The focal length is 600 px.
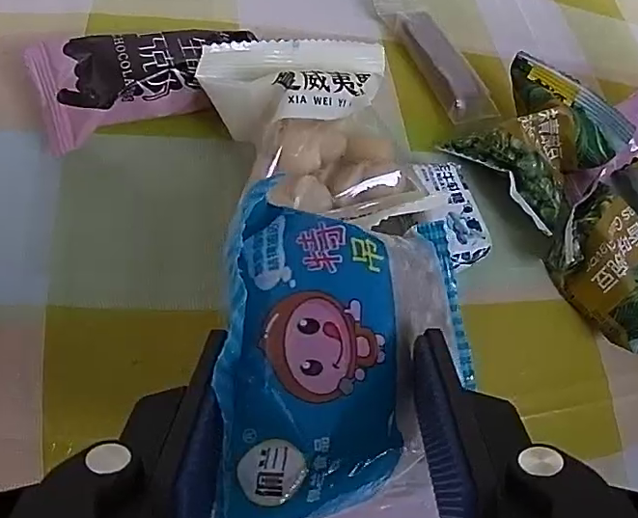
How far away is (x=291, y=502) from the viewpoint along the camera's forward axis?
10.1 cm

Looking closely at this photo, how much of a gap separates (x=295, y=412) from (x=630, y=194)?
182 mm

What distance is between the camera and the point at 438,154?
0.203 m

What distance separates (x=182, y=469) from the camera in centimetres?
8.0

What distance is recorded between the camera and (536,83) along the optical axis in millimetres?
197

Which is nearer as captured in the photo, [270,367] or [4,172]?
[270,367]

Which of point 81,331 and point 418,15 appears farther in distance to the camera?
point 418,15

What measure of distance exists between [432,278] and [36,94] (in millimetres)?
138

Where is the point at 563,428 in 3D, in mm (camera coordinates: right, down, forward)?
(75, 54, 169)

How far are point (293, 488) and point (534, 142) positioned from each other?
138mm

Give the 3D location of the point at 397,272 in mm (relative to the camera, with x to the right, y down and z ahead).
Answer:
(16, 3, 119)

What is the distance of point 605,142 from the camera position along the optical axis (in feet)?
0.635

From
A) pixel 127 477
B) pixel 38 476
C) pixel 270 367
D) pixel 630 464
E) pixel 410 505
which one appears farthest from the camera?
pixel 630 464

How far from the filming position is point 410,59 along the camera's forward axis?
0.223 m

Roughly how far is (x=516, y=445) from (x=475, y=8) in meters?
0.229

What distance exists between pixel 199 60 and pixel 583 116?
132mm

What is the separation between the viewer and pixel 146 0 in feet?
0.665

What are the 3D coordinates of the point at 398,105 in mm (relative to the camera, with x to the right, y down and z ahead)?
(29, -55, 210)

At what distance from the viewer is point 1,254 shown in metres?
0.147

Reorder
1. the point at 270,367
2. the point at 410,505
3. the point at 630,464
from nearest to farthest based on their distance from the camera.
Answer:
the point at 270,367
the point at 410,505
the point at 630,464

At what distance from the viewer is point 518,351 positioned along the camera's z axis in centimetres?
17.8

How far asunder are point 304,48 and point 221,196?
5.0 centimetres
